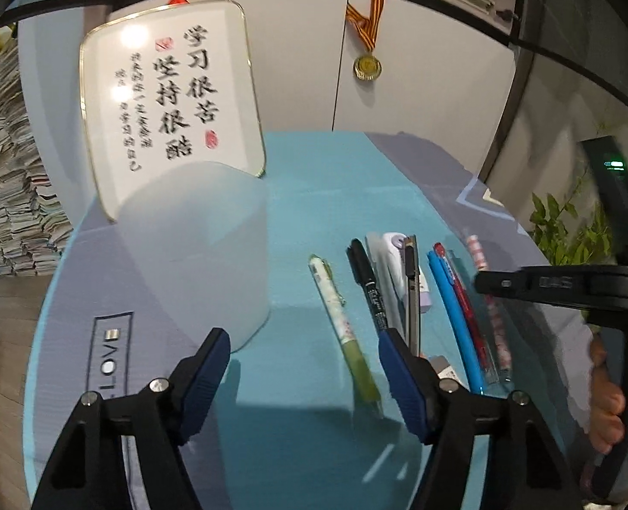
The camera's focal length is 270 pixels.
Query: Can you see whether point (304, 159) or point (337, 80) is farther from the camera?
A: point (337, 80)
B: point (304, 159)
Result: A
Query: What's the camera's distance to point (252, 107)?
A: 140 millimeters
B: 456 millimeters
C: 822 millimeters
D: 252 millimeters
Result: D
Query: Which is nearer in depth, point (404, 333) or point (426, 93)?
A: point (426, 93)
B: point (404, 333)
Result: B
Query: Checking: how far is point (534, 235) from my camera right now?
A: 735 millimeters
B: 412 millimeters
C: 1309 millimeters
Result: B
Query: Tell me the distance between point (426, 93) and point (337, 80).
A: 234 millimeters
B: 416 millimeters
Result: A
